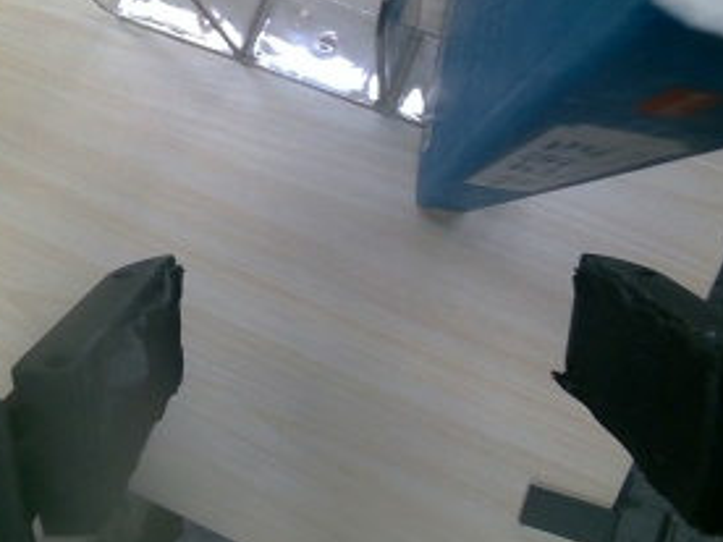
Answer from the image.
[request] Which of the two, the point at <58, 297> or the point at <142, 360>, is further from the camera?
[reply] point at <58, 297>
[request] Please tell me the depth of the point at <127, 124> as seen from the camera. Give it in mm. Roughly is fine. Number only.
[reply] 300
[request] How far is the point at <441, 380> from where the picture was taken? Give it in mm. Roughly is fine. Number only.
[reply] 297
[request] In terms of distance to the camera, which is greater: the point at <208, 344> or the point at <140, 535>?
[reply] point at <140, 535>
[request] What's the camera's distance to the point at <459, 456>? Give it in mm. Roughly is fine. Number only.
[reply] 298
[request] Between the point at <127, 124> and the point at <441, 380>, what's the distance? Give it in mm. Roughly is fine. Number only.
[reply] 216
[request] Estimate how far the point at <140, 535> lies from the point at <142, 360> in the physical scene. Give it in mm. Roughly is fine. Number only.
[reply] 399
